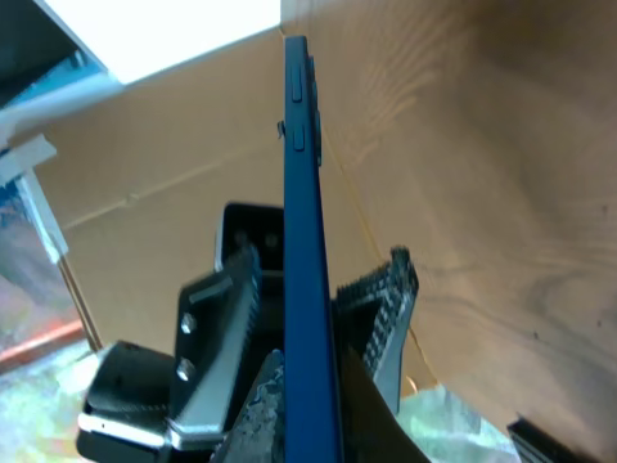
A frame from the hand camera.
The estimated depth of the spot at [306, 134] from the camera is 0.108 m.
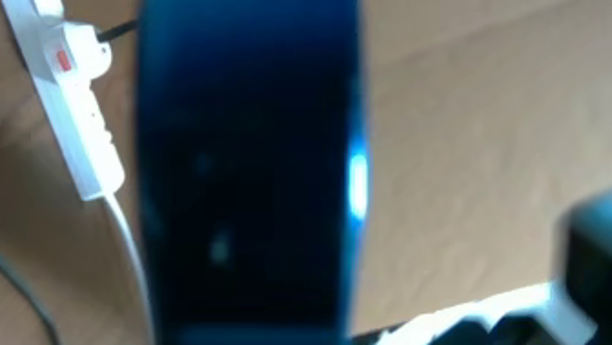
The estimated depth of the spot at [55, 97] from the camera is 0.498 m.
